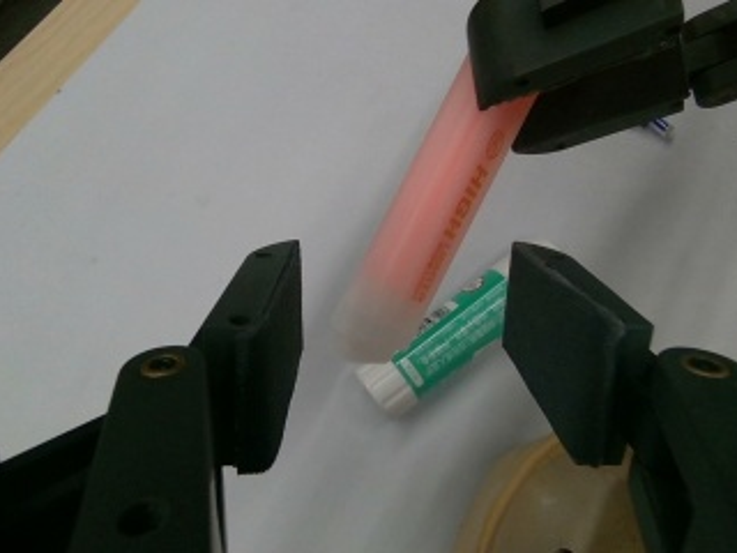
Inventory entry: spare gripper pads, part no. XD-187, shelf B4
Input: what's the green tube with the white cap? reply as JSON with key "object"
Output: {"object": "glue stick"}
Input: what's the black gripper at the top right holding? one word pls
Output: Highlighter
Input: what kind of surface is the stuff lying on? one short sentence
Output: The items are on a plain white surface.
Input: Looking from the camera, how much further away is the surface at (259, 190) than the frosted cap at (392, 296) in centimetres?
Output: 14.4 cm
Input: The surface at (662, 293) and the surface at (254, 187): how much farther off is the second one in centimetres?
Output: 5.1 cm
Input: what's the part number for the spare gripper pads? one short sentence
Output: The part number is XD-187.
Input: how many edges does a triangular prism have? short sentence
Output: A triangular prism has nine edges.
